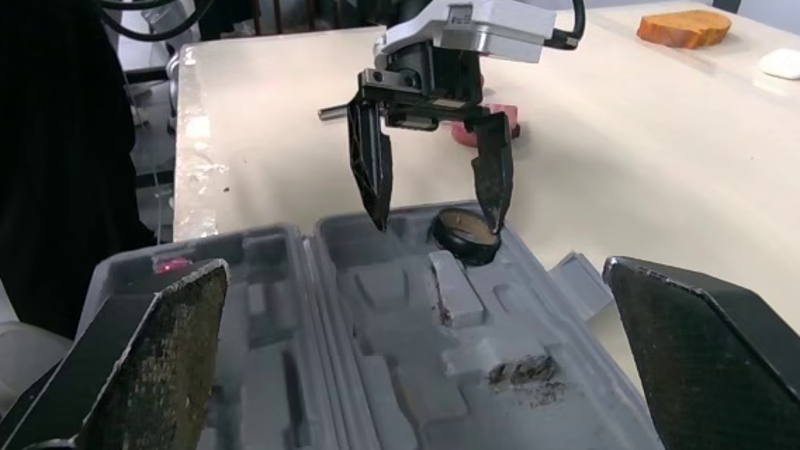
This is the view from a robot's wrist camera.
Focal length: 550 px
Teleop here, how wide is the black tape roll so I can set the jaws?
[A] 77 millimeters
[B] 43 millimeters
B
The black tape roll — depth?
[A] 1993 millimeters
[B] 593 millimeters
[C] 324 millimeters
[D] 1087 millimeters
C
